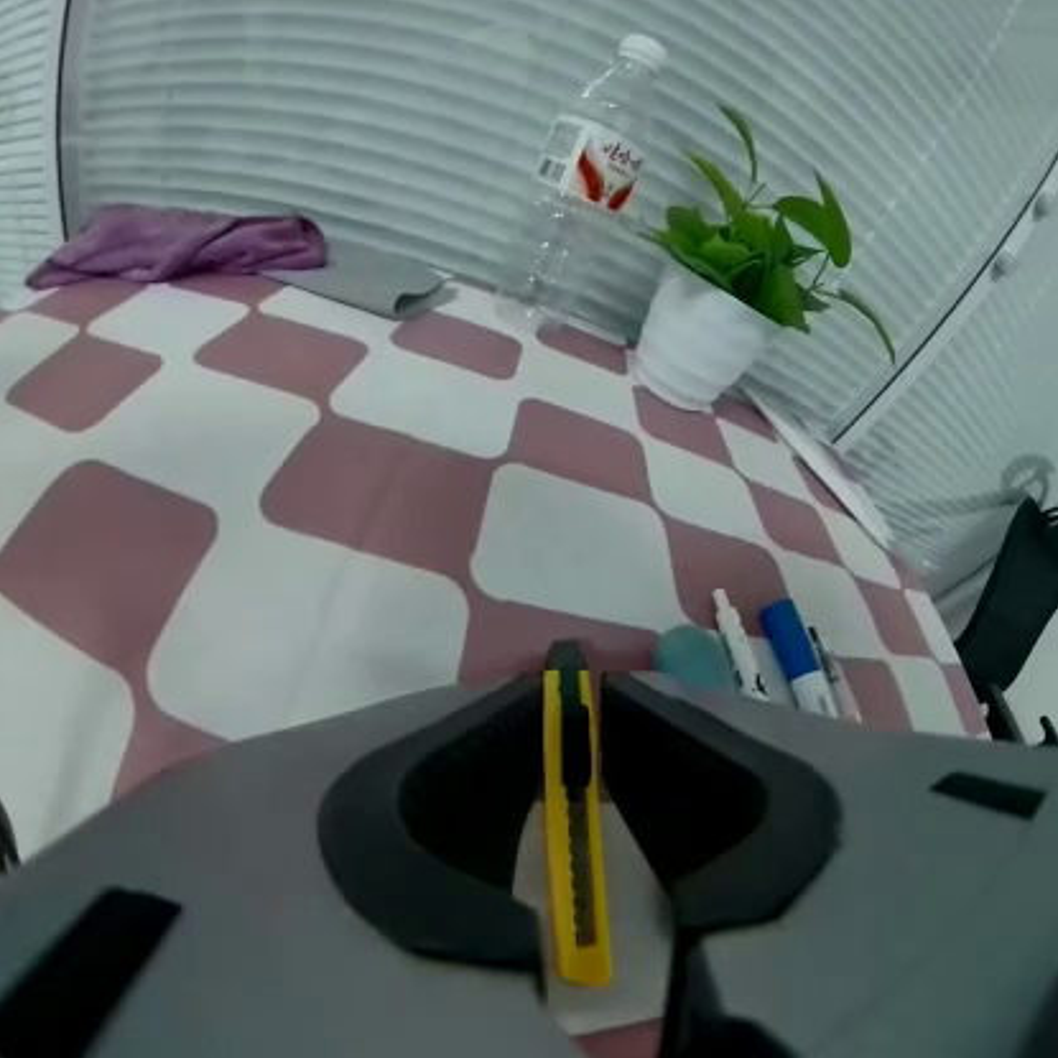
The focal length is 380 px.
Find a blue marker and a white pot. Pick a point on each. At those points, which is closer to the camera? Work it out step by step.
Blue marker: at (791, 653), depth ≈ 15.8 cm
White pot: at (699, 342), depth ≈ 26.2 cm
Depths: 15.8 < 26.2
Closer: blue marker
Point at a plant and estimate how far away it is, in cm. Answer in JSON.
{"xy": [758, 256], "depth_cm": 21.2}
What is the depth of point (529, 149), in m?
0.276
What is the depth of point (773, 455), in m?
0.332
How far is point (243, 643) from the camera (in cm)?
8.9
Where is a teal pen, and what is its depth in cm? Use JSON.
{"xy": [694, 659], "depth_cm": 13.0}
